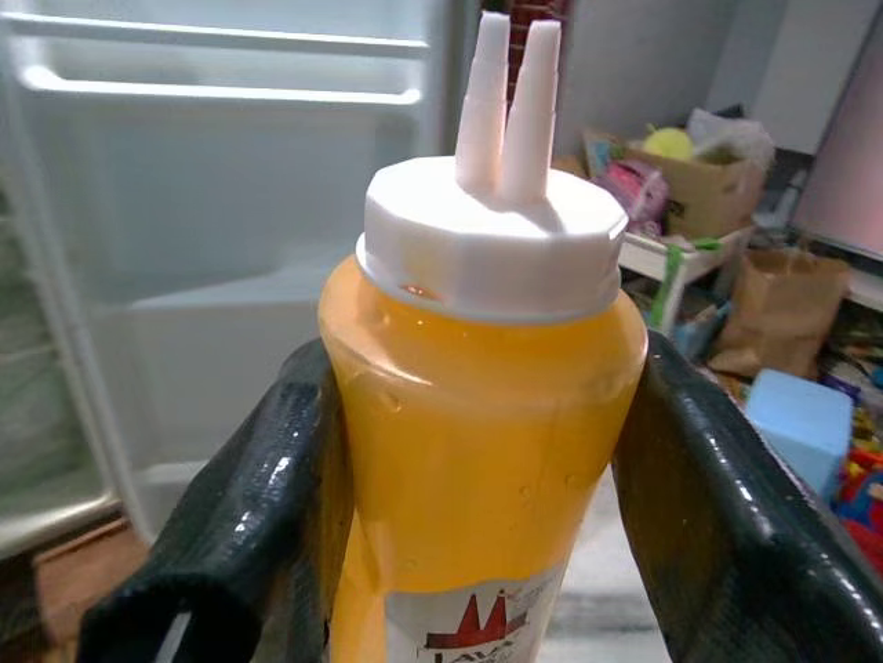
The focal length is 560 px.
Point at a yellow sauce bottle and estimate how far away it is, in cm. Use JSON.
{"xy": [483, 402], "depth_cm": 6.4}
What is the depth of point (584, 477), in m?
0.078
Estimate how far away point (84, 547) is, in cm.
82.3
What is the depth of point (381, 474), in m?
0.076
